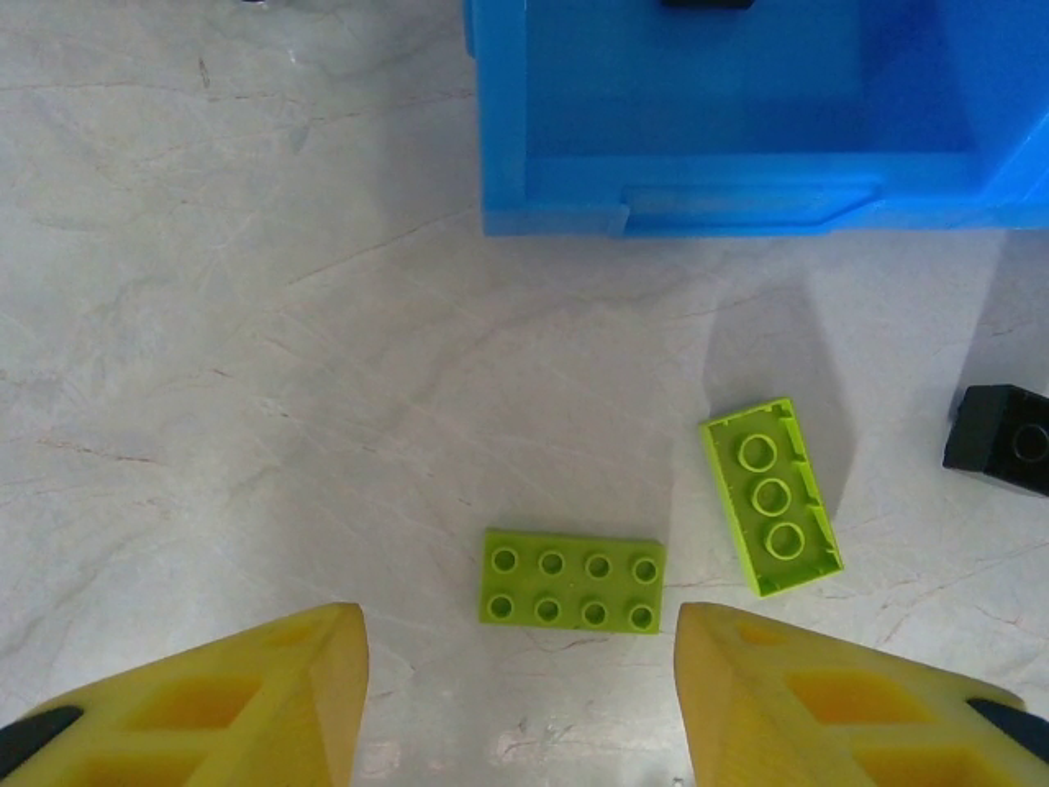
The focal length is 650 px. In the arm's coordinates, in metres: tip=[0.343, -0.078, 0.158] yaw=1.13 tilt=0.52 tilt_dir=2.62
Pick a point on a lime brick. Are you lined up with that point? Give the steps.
Lime brick: at (544, 581)
Where the gripper would land: (499, 517)
Gap right in the picture ≈ 0.015 m
Gap up in the picture ≈ -0.020 m
Picture right, in the arm's axes = (cos(yaw), sin(yaw)) = (cos(1.13), sin(1.13)) = (0.427, 0.904)
Picture up, in the arm's axes = (-sin(yaw), cos(yaw)) = (-0.904, 0.427)
Move = gap right × picture right + gap up × picture up = 0.015 × (0.427, 0.904) + (-0.020) × (-0.904, 0.427) = (0.024, 0.005) m
Target = tip + move = (0.343, -0.078) + (0.024, 0.005) = (0.367, -0.073) m
Length of the move = √(0.024² + 0.005²) = 0.025 m
Lined up (within 0.02 m)? 0.025 ≥ 0.02, so no
